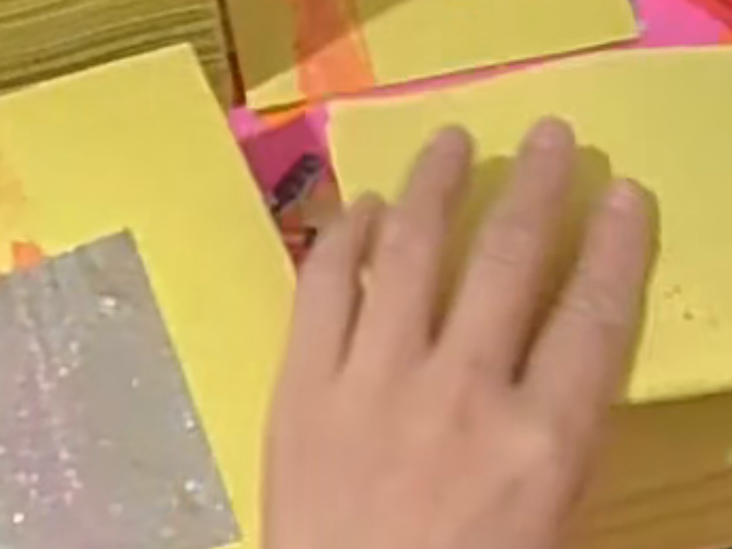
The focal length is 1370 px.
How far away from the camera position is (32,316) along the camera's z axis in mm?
420

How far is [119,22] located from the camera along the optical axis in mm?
485

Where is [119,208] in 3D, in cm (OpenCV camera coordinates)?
(-7.9, -2.1, 43.5)

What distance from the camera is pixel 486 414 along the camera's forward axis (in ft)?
0.997

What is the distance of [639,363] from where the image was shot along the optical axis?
13.29 inches

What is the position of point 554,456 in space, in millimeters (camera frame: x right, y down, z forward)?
(41, 39, 304)

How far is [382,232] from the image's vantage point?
0.320 meters

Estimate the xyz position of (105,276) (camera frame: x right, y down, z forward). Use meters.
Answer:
(-0.081, 0.000, 0.426)

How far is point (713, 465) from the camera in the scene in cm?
42.0

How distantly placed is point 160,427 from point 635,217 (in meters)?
0.153

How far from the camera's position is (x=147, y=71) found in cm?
45.7

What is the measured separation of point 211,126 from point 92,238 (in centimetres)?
5.5

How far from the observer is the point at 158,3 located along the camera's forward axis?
1.594 feet

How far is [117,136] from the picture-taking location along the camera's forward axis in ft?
1.462

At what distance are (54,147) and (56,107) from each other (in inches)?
0.60
